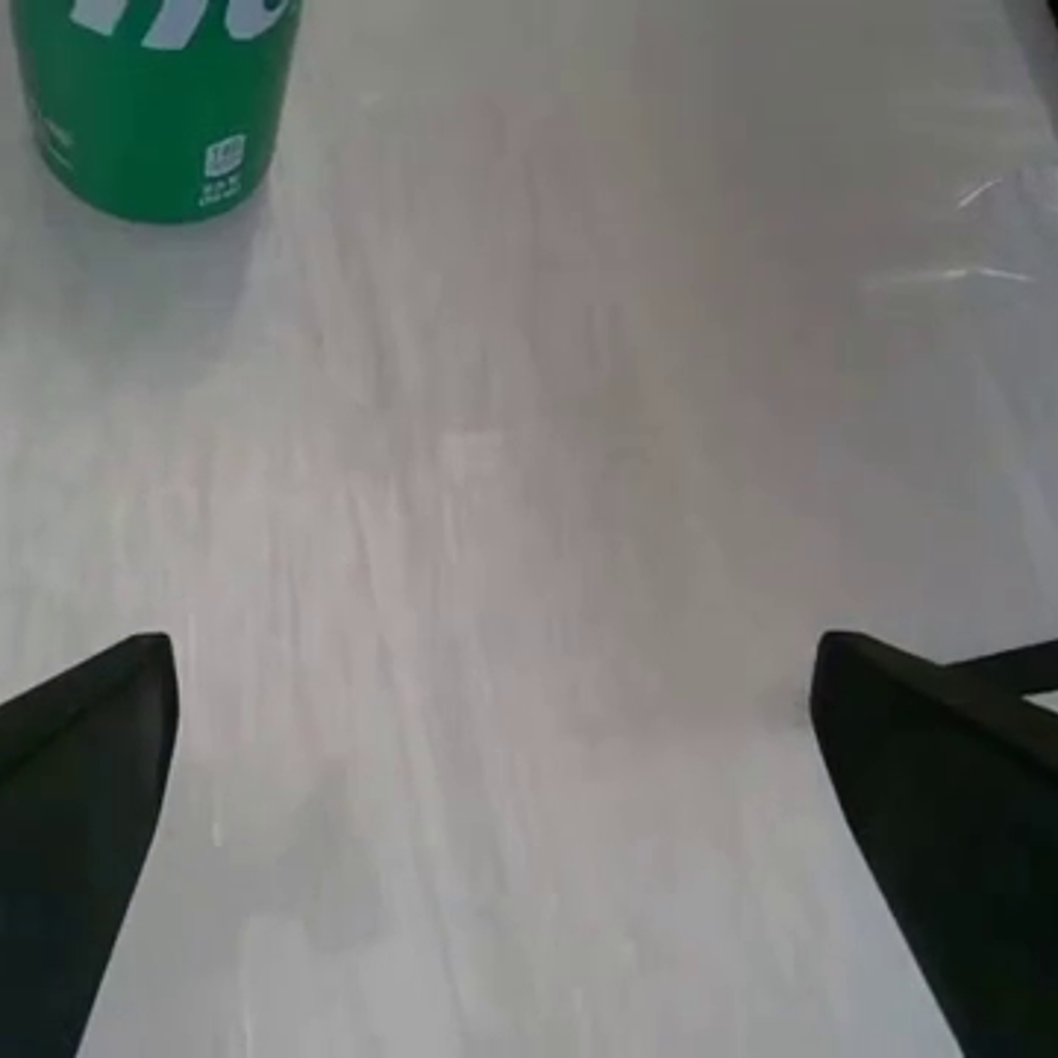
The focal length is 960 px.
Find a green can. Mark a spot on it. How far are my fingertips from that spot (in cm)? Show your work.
Where the fingertips would meet: pixel (505, 685), depth ≈ 10.9 cm
Green can: pixel (154, 72), depth ≈ 20.8 cm
Ahead = object depth - fingertip depth = 20.8 - 10.9 = 9.9 cm
Right of the fingertips ≈ -6.7 cm
Down from the fingertips ≈ -11.7 cm
Total distance = √(ahead² + right² + down²) = √(9.9² + (-6.7)² + (-11.7)²) = 16.7 cm
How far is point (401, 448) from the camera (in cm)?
26.3
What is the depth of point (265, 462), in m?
0.25
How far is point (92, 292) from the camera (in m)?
0.25
